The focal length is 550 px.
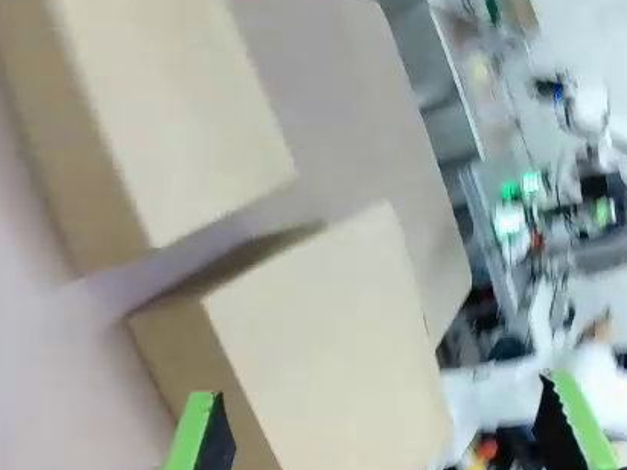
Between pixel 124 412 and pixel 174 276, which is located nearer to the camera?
pixel 124 412

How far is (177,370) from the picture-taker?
1.230 feet

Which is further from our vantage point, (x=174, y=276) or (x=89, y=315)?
(x=174, y=276)

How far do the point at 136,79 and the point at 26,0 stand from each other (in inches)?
3.63

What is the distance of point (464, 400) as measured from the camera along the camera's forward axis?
94.5 cm

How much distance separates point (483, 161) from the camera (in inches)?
77.33

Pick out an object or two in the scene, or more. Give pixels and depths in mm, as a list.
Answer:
- box [312, 384]: 411 mm

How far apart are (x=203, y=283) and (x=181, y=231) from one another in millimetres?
75

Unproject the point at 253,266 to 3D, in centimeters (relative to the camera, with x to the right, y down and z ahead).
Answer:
(-4.3, 2.3, 39.5)

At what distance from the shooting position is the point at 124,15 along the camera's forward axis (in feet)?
1.070

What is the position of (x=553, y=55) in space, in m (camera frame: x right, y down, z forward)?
(1.430, -1.102, 3.005)

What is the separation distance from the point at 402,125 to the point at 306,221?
402 mm

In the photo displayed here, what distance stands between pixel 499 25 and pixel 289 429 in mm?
2282

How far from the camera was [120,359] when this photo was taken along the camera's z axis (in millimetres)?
375

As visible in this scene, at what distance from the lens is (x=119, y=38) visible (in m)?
0.320

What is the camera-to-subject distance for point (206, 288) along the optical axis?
37.7cm

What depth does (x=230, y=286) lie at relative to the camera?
1.199 ft

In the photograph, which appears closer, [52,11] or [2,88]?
[52,11]
